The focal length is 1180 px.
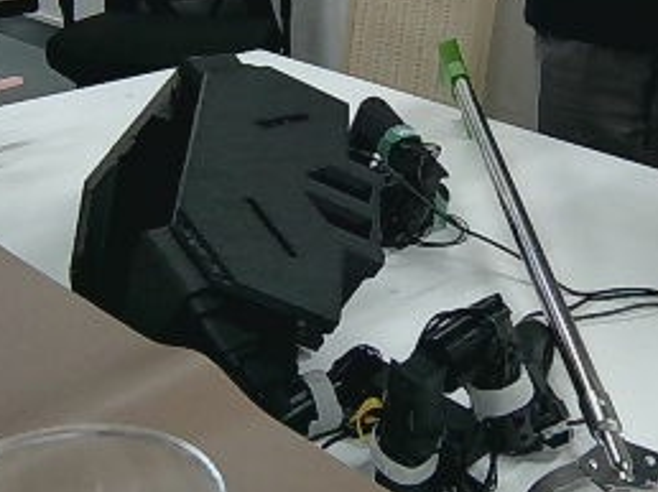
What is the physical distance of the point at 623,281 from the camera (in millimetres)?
995

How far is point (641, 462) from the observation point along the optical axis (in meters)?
0.730

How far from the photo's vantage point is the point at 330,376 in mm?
785

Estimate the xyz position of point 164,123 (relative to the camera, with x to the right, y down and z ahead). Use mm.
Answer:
(-125, -94, 904)

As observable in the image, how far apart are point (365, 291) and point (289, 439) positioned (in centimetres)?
38.1

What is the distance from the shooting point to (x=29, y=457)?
25.1cm

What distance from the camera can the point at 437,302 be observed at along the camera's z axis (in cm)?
95.6

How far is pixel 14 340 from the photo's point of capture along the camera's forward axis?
703 millimetres

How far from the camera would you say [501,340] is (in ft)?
2.217

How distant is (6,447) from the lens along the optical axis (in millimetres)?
248

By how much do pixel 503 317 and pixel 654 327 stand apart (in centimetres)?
28.3

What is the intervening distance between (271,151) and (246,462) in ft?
1.006

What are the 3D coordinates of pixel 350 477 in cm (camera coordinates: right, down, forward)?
(1.1, 11.1, 57.1)

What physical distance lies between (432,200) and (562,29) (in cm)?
44.5

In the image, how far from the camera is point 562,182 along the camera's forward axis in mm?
1206

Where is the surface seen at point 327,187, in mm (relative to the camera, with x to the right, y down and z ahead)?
(-1, -42, 846)

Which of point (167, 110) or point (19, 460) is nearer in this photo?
point (19, 460)

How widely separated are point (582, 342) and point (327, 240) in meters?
0.195

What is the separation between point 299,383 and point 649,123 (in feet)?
2.510
